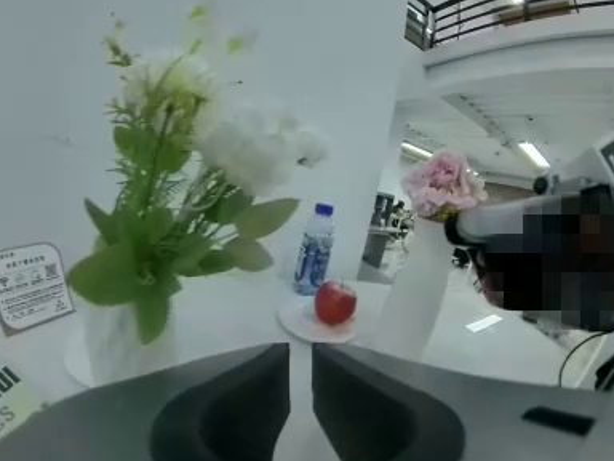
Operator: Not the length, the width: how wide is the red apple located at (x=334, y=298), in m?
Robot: approximately 0.073 meters
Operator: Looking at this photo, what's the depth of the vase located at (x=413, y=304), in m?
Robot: approximately 0.333 meters
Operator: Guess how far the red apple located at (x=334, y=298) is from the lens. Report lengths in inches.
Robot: approximately 16.4 inches
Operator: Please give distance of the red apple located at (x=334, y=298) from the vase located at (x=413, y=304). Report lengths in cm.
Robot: approximately 13.8 centimeters
